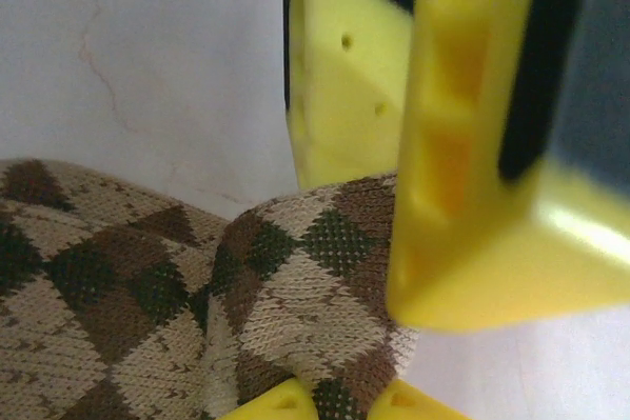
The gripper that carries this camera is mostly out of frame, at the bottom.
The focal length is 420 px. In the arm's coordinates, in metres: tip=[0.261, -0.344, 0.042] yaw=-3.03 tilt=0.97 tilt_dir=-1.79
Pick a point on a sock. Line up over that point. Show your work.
Sock: pixel (106, 317)
Spot straight below the gripper: (344, 406)
Gap right in the image ≈ -0.052 m
Gap up in the image ≈ 0.019 m
Image right, in the arm's axes = (cos(yaw), sin(yaw)) = (cos(-3.03), sin(-3.03)) = (-0.994, -0.111)
Image up, in the arm's axes = (-sin(yaw), cos(yaw)) = (0.111, -0.994)
Move = gap right × image right + gap up × image up = -0.052 × (-0.994, -0.111) + 0.019 × (0.111, -0.994) = (0.054, -0.013) m
Target = tip + move = (0.261, -0.344) + (0.054, -0.013) = (0.315, -0.357) m
Length of the move = √(0.054² + (-0.013)²) = 0.056 m
Lined up already (within 0.02 m)? 0.056 ≥ 0.02, so no
